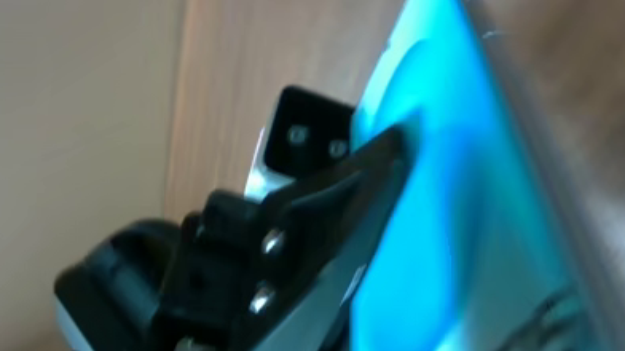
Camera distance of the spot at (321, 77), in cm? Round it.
43 centimeters
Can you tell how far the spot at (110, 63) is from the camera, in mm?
544 millimeters
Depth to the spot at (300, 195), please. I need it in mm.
163 millimeters
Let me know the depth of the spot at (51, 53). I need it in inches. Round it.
19 inches
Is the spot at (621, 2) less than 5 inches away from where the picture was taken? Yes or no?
no
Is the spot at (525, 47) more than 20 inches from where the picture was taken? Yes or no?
no
